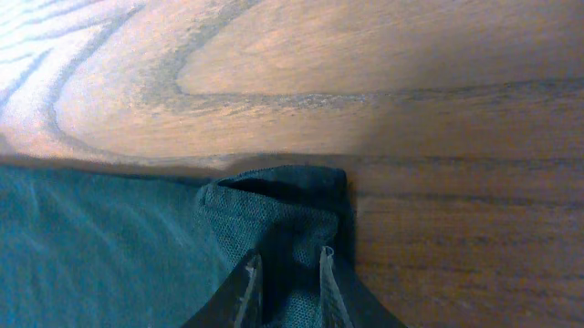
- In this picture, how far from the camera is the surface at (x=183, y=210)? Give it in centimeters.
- 12.7 centimeters
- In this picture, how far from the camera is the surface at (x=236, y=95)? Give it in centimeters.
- 11.8 centimeters
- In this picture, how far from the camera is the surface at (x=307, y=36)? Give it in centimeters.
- 10.4 centimeters
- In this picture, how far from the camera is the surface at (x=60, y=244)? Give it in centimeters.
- 17.4 centimeters
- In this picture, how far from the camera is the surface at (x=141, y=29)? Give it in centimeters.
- 14.6 centimeters
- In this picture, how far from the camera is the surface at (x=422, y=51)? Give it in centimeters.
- 8.6 centimeters
